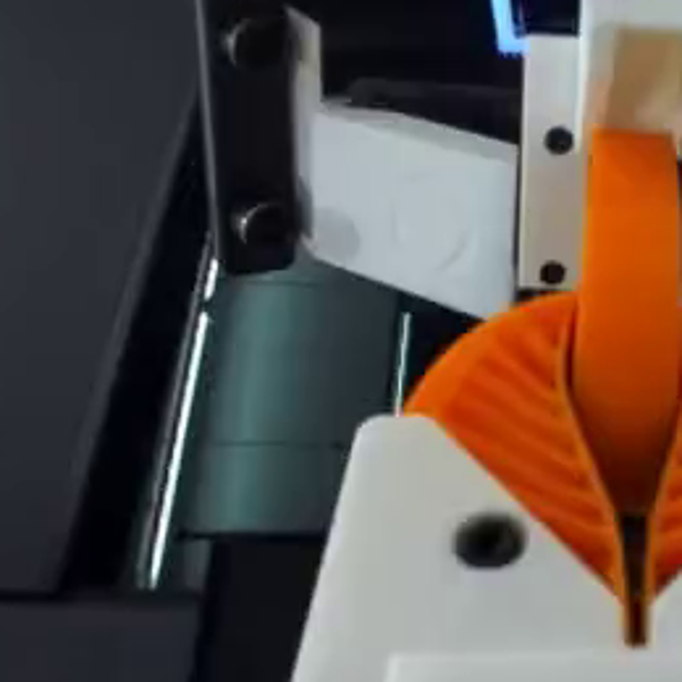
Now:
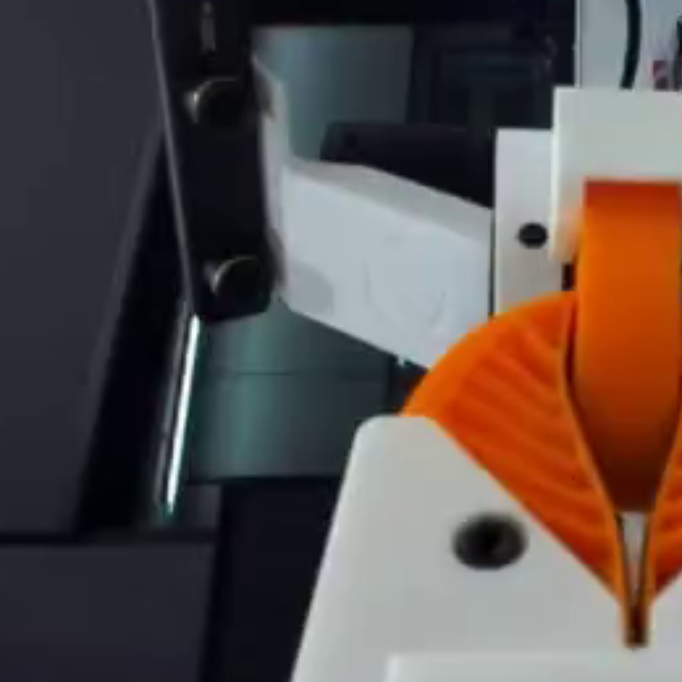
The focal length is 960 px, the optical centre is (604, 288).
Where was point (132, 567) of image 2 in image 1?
[115, 627]
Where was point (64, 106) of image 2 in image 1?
[73, 164]
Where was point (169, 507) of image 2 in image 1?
[155, 570]
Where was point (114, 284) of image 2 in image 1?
[112, 340]
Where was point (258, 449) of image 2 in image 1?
[248, 506]
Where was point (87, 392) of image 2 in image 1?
[79, 447]
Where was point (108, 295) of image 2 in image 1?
[106, 350]
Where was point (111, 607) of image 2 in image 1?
[91, 668]
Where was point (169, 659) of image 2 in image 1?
out of view
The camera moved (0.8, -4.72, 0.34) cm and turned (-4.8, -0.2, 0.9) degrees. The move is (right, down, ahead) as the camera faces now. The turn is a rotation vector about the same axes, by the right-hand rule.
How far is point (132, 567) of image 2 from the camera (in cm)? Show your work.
Match in image 1: (115, 627)
Lens distortion: small
With the camera's turn undone = (115, 627) rotated by (4.8, 0.2, -0.9) degrees = (136, 546)
Shift in y = 546 - 567 = -21 px
Pixels from centre = 546 - 288 = 258 px
Depth = (focal length * move down - pixels from centre * move ahead) / shift = (960 * (-4.72) - 258 * 0.34) / (-21) = (-4531.2 - 87.72) / (-21) = -4618.92 / (-21) = 219.9 cm
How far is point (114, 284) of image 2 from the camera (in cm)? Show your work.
Match in image 1: (112, 340)
Lens distortion: small
With the camera's turn undone = (112, 340) rotated by (4.8, 0.2, -0.9) degrees = (117, 267)
Shift in y = 267 - 284 = -17 px
Pixels from centre = 267 - 288 = -21 px
Depth = (focal length * move down - pixels from centre * move ahead) / shift = (960 * (-4.72) - (-21) * 0.34) / (-17) = (-4531.2 - (-7.14)) / (-17) = -4524.06 / (-17) = 266.1 cm
